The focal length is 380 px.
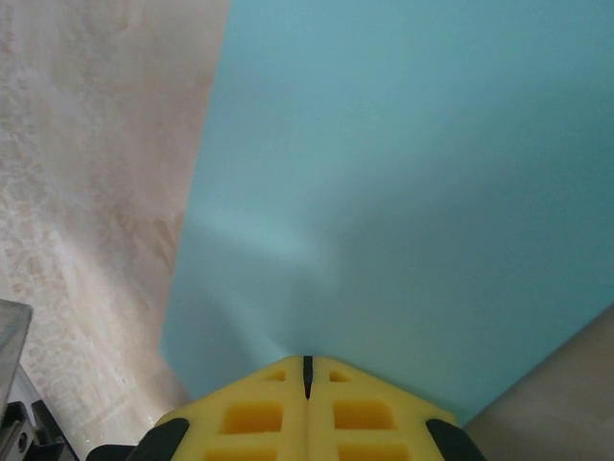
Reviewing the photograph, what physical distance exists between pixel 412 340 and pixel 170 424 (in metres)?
0.048

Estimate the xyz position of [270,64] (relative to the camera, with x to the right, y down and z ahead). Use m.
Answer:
(-0.008, -0.039, 0.085)

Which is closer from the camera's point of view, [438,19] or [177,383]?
[438,19]

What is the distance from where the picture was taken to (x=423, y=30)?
2.43 inches

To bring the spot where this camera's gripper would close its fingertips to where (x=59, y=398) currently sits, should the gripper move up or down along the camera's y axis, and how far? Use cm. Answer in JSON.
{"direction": "down", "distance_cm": 11.9}

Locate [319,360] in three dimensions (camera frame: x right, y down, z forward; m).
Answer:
(0.003, 0.029, 0.087)

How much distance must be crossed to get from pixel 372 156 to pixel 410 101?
12 mm

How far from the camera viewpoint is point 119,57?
0.131 m

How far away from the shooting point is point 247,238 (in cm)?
10.6

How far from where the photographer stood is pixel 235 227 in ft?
0.354

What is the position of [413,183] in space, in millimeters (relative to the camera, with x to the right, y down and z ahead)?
(19, -9, 69)

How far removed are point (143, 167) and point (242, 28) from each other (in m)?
0.070

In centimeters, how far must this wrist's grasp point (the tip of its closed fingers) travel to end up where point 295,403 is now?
2.6

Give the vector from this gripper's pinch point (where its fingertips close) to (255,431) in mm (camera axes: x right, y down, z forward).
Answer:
(-11, 3, -21)

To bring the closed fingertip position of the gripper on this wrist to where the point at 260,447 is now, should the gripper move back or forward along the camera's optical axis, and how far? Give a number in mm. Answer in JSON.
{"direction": "back", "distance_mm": 35}

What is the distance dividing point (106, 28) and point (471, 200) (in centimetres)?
13.7

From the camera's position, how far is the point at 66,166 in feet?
0.633

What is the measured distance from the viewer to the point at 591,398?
0.189 feet

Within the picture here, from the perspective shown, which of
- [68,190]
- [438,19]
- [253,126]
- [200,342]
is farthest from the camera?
[68,190]

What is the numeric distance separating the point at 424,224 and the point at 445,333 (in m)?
0.021

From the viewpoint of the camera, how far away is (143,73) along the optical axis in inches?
4.83

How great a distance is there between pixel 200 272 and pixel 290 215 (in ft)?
0.162

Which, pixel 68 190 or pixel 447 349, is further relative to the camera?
pixel 68 190

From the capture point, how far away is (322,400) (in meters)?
0.070

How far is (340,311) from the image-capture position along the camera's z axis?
0.290 feet

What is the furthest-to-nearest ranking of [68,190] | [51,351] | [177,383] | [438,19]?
[51,351] → [68,190] → [177,383] → [438,19]

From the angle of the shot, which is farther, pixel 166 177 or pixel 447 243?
pixel 166 177
